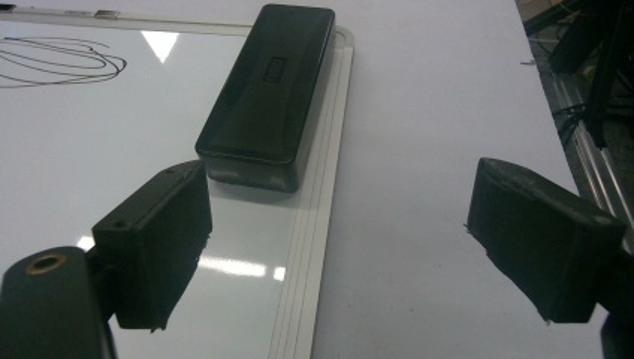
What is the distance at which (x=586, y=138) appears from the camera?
38.74 inches

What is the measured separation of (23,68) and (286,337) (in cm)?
26.8

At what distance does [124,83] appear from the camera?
0.224 meters

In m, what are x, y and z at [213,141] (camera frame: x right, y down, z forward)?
(-0.050, -0.019, 0.158)

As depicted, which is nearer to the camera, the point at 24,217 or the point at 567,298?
the point at 567,298

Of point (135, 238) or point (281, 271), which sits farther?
point (281, 271)

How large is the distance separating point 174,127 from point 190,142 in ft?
0.059

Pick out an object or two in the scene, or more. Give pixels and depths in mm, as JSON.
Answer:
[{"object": "scribble", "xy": [60, 63], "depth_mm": 236}, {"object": "eraser", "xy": [269, 90], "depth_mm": 174}]

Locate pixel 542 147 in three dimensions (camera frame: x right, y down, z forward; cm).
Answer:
(13.7, -2.0, 19.4)

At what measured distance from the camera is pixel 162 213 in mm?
74

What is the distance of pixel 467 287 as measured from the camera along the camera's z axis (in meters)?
0.151

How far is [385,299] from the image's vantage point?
149mm

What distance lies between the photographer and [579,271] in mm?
68

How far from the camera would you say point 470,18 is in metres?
0.266

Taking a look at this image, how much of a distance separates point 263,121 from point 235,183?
3.5 cm

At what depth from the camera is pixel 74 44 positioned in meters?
0.248

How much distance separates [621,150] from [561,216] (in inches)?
50.35

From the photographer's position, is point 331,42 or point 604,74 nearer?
point 331,42
